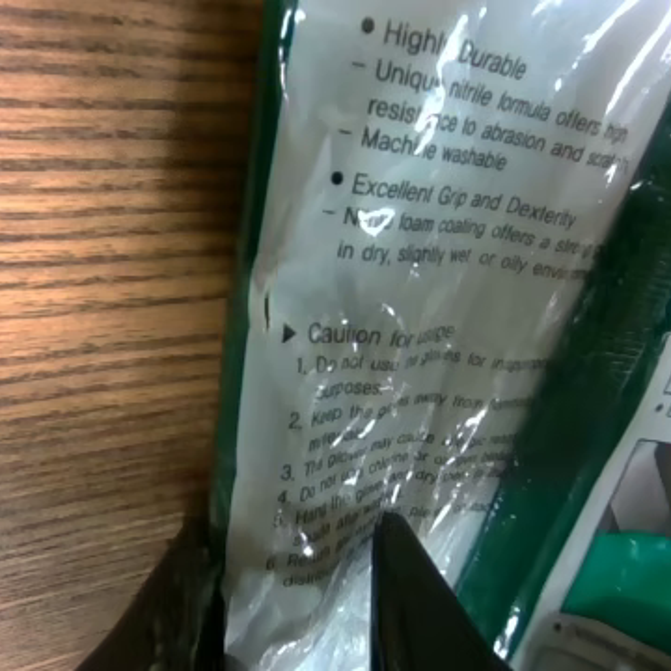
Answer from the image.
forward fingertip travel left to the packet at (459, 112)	0.8cm
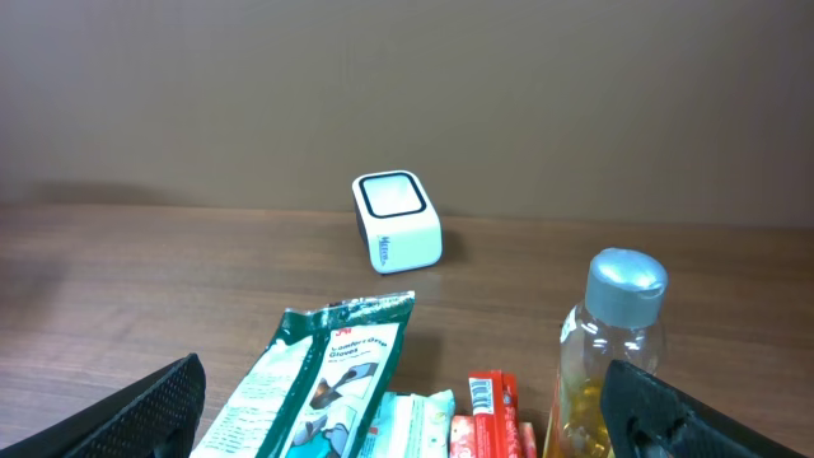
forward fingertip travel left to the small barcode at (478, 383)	14.7cm
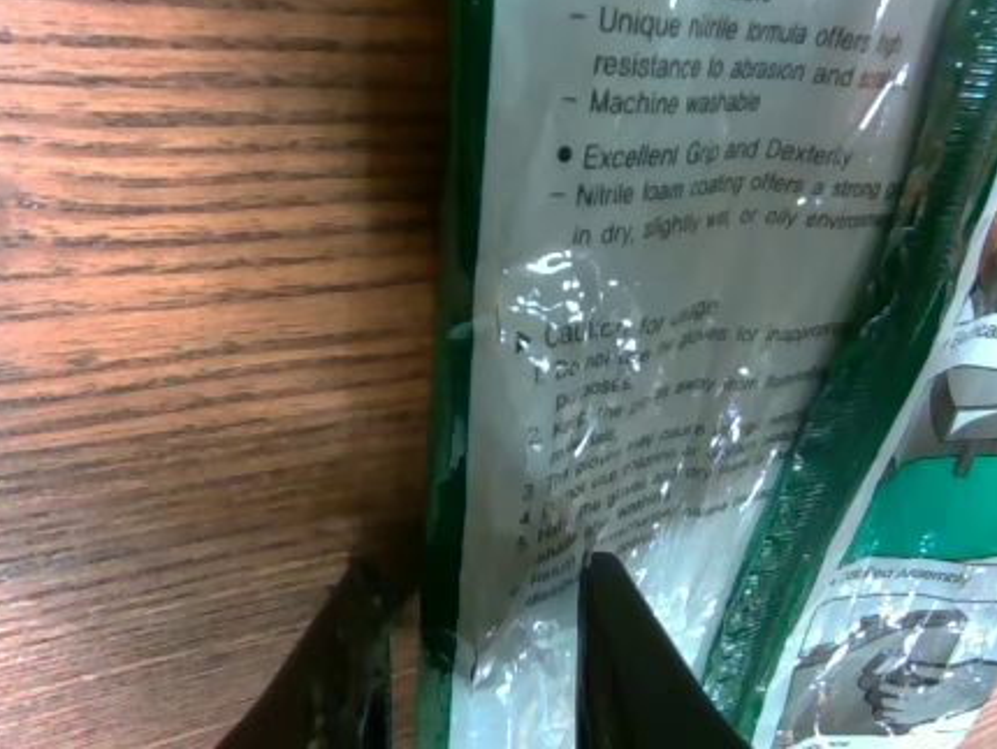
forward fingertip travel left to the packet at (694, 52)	0.9cm
